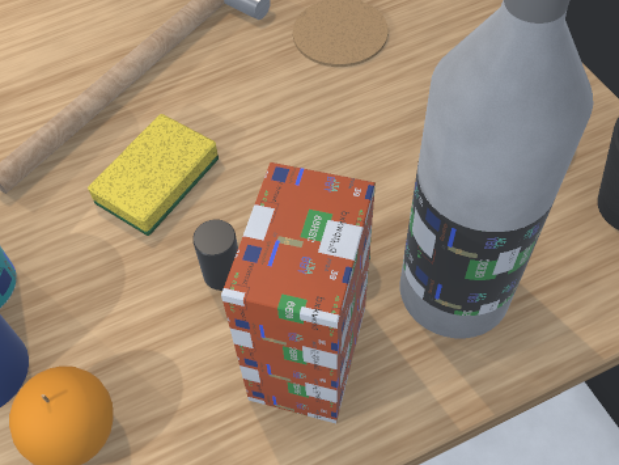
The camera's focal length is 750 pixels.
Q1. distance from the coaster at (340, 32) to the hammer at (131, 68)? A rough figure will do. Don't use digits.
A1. Twenty-two centimetres

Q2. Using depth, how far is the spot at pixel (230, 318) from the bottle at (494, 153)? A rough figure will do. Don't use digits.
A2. Eighteen centimetres

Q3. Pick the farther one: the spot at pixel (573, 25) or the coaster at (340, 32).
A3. The spot at pixel (573, 25)

